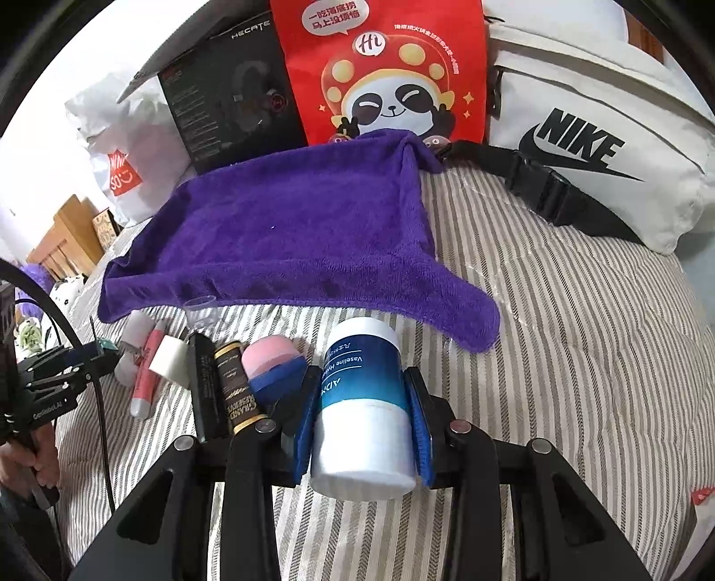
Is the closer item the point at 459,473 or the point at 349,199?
the point at 459,473

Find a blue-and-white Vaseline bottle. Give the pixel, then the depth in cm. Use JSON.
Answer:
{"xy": [362, 411], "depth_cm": 8.6}

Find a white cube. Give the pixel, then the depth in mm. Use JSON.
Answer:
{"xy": [170, 358], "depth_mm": 148}

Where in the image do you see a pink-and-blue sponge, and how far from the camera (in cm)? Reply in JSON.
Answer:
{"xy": [273, 364], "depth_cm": 14.4}

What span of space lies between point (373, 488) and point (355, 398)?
32 millimetres

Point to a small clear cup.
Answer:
[201,309]

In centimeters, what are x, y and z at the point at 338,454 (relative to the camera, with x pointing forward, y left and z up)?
(7.5, 0.8, -4.6)

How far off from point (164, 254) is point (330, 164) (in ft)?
0.75

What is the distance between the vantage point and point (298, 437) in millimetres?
74

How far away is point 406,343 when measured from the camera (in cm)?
15.7

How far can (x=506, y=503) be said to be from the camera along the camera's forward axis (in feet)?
0.31

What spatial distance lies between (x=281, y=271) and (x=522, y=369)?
0.15 meters

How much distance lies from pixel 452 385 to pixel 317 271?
0.10 meters

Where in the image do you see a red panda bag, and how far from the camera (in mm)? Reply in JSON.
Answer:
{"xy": [384, 67], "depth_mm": 217}

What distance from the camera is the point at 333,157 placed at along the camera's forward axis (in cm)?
28.5

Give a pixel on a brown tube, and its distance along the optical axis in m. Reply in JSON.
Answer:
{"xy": [237, 387], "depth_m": 0.146}

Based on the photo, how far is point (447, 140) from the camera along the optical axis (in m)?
0.28

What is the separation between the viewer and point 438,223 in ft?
0.72

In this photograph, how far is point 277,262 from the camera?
0.532ft

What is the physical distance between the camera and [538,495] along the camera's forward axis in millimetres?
46

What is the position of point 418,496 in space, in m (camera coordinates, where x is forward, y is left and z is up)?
(0.105, -0.026, -0.091)

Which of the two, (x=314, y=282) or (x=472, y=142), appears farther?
(x=472, y=142)

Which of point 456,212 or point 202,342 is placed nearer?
point 202,342
